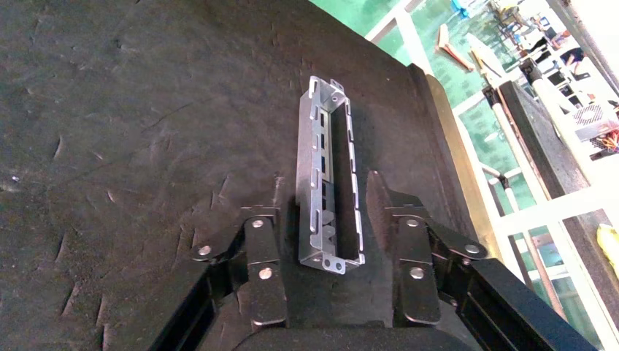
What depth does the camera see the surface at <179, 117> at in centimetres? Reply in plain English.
17.6 centimeters or so.
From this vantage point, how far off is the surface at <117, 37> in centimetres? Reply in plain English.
Depth: 17.2 centimeters.
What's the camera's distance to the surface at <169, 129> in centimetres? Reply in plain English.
Close to 17.0 centimeters.
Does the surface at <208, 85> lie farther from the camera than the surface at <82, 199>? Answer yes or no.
yes
